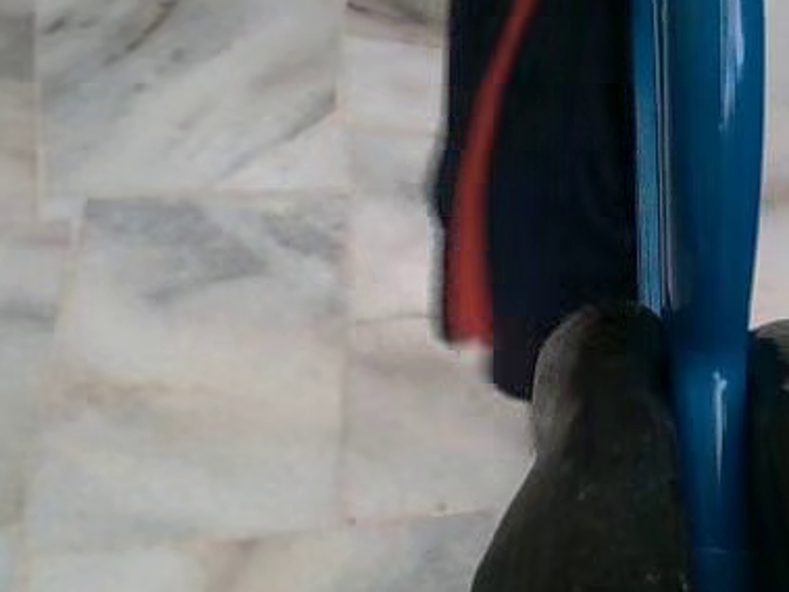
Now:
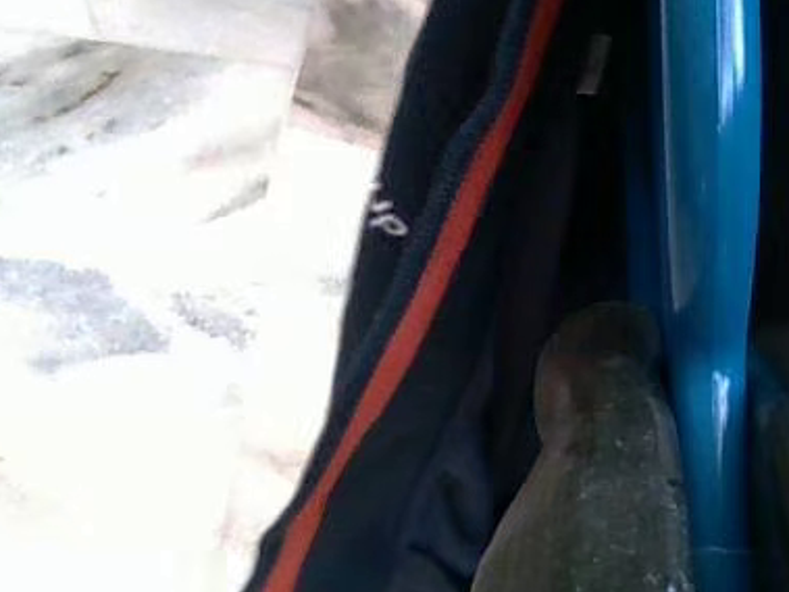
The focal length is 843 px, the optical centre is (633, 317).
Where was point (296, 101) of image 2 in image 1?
[350, 7]
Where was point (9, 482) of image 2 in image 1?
[146, 408]
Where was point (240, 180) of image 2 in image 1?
[309, 95]
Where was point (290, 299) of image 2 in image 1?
[373, 209]
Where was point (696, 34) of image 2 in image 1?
moved
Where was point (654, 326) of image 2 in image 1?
on the gripper
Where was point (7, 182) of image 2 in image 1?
[94, 125]
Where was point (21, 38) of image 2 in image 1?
out of view
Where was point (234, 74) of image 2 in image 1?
out of view
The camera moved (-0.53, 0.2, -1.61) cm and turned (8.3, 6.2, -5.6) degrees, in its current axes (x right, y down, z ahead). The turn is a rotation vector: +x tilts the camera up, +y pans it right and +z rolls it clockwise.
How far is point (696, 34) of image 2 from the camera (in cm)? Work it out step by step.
Match in image 1: it moved, so can't triangulate
Depth ≈ 7.8 cm
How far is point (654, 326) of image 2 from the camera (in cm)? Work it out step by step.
Match in image 1: it moves with the camera, so can't triangulate
Depth ≈ 8.9 cm
